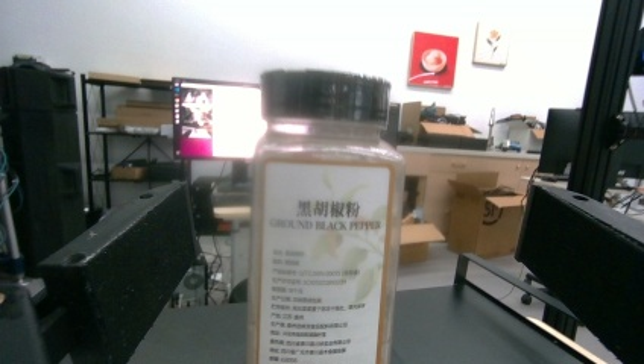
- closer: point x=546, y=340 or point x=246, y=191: point x=546, y=340
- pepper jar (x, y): x=327, y=228
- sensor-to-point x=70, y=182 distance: 1914 millimeters
